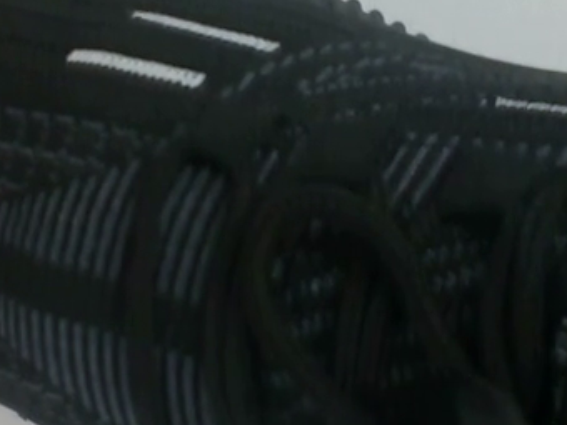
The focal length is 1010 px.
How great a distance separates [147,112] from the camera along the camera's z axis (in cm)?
15.2

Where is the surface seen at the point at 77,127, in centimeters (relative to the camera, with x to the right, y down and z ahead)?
(-3.2, -1.3, 15.6)

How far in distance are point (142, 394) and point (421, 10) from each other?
9.9 cm

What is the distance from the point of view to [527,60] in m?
0.201

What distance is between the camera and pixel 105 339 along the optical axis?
0.487ft

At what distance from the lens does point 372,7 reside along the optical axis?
0.203m

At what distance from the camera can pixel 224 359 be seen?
0.454 feet

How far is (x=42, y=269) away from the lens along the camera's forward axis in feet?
0.503

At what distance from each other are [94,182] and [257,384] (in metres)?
0.040

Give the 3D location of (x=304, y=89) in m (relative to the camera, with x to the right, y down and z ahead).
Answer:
(0.003, -0.018, 0.151)

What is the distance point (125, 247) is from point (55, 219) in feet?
0.045

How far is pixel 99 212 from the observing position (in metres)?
0.149

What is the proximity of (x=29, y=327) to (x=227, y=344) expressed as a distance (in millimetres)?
38

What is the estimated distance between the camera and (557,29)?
19.9 cm

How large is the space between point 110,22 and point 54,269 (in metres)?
0.043

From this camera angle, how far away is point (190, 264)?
0.142 meters

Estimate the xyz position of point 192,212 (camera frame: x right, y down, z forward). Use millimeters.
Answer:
(-13, 0, 143)
